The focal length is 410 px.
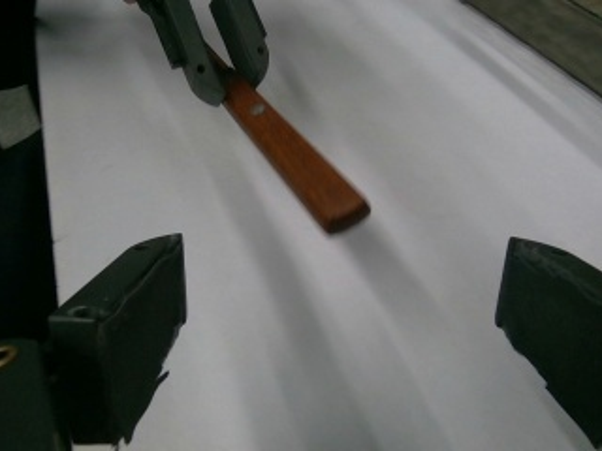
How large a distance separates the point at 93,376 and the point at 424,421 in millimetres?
104

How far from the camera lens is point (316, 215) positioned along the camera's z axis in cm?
12.0

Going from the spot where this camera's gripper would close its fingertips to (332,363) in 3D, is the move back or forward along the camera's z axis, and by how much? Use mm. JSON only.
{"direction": "forward", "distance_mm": 29}

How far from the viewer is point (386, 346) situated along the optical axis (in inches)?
5.61

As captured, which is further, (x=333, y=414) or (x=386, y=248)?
(x=386, y=248)

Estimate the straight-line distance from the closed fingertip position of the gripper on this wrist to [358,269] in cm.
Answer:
5.1

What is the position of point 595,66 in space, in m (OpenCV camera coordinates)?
(0.138, -0.075, 0.190)

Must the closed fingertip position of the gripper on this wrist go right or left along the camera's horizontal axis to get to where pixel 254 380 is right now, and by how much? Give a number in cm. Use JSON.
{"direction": "left", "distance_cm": 2.5}

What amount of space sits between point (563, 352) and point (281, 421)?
8.9 cm

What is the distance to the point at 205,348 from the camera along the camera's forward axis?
14.9 centimetres

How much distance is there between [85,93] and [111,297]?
23.1cm

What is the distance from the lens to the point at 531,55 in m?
0.219

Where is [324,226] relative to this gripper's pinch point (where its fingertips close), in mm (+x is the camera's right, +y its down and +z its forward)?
(-2, -6, 6)

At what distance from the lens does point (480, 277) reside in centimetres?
15.3

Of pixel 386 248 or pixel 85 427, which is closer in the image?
pixel 85 427

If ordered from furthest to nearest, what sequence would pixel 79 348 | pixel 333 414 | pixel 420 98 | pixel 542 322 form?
pixel 420 98, pixel 333 414, pixel 542 322, pixel 79 348

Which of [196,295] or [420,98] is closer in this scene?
[196,295]

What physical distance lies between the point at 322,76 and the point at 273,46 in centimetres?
4.6

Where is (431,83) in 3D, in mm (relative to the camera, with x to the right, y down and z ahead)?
(70, -75, 217)

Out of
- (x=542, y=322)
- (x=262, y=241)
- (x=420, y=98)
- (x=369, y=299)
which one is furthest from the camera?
(x=420, y=98)

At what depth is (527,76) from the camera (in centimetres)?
21.1

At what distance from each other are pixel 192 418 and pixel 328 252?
0.077 meters

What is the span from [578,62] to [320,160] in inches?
6.15

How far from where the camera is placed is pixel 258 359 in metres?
0.145

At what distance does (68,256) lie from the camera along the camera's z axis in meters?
0.180

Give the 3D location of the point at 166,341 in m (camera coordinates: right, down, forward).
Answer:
(-0.027, 0.023, 0.082)

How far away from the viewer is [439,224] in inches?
6.61
